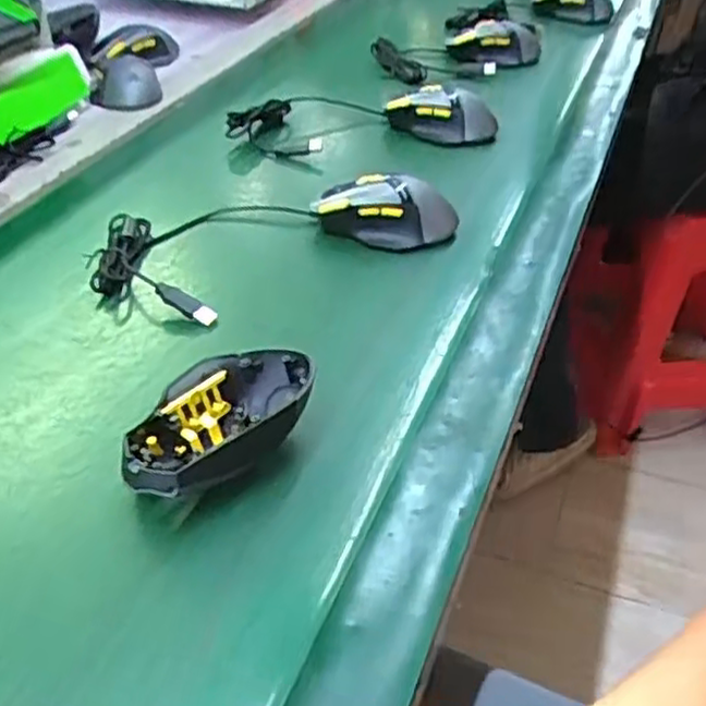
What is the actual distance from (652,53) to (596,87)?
496 millimetres

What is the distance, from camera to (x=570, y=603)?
120.2 cm

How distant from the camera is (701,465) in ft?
4.693

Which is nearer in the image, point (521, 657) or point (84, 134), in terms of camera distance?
point (84, 134)

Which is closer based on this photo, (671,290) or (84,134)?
(84,134)

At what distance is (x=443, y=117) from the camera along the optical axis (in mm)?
792

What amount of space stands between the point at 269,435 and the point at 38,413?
0.156 meters

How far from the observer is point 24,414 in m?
0.471

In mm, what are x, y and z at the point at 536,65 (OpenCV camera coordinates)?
(231, -359, 993)

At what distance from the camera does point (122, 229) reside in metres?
0.623

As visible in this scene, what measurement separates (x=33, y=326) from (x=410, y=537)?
0.305 meters

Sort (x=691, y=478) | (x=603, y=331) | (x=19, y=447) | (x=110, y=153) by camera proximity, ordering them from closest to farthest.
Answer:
1. (x=19, y=447)
2. (x=110, y=153)
3. (x=691, y=478)
4. (x=603, y=331)

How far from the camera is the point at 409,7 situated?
4.190 feet

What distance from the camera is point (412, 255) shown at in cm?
63.4

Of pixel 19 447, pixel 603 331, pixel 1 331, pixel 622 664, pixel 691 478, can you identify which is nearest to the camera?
pixel 19 447

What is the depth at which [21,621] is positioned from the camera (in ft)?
1.197

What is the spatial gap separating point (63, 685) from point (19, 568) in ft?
0.223

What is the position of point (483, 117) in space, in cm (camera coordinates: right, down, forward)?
(12.7, -22.9, 76.8)

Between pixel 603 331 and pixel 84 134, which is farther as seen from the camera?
pixel 603 331

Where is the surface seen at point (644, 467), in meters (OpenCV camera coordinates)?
(0.538, 0.212, 1.425)

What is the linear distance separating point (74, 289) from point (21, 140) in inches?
8.63

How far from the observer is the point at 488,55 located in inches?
37.79

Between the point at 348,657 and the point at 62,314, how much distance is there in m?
0.331
